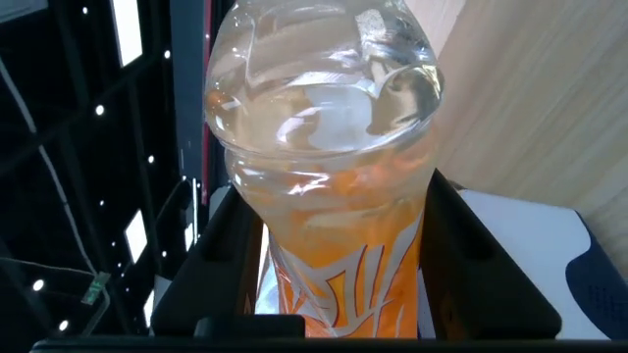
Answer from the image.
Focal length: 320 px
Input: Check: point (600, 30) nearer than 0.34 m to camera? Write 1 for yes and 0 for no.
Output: 1
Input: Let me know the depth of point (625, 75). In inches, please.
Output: around 6.4 in
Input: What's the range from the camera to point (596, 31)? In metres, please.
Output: around 0.183 m
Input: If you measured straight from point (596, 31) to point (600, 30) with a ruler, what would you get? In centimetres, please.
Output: around 0.2 cm
